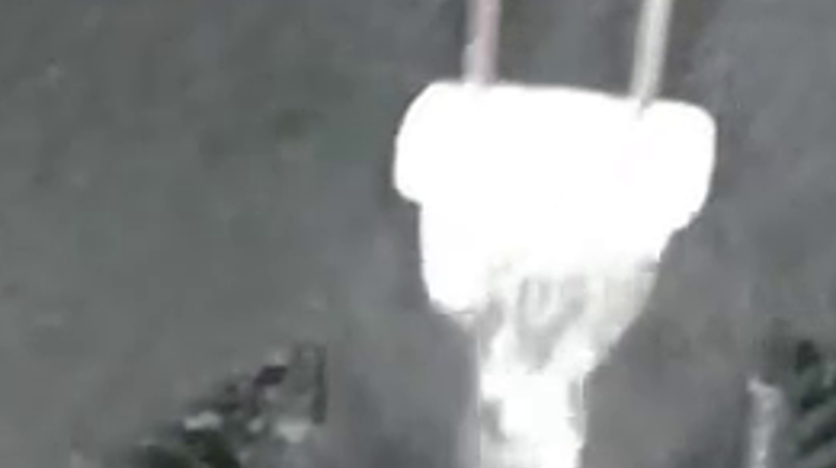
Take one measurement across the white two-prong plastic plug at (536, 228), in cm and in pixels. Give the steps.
True size ≈ 2.6 cm
Edges: (395, 170), (656, 278)
Apparent size = √((656 - 395)² + (278 - 170)²) = 282 px
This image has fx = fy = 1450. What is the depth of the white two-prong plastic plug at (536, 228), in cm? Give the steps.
Distance = focal length · true size / apparent size = 1450 · 2.6 / 282 = 13.4 cm
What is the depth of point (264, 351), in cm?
13.4
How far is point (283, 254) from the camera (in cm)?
13.0
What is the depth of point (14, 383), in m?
0.13
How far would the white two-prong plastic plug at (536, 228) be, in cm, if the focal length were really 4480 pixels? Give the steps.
Distance = focal length · true size / apparent size = 4480 · 2.6 / 282 = 41.3 cm
